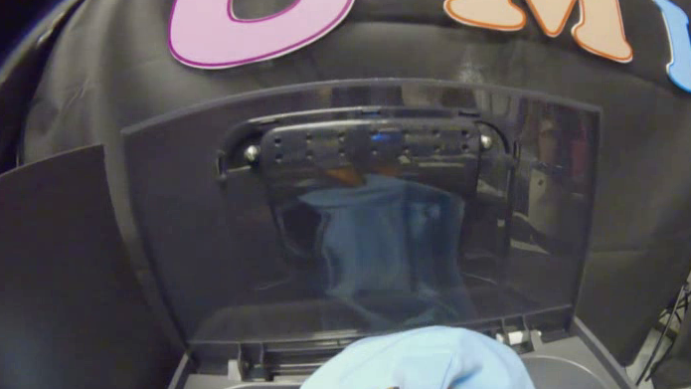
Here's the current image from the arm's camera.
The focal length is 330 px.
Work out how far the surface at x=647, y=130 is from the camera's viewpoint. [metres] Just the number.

0.377

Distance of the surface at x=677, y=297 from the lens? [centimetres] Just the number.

53.5

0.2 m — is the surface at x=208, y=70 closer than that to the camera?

no

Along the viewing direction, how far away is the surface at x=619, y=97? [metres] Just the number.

0.367

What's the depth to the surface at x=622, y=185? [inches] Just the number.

16.0

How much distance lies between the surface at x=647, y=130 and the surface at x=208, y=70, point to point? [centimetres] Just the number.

68.8

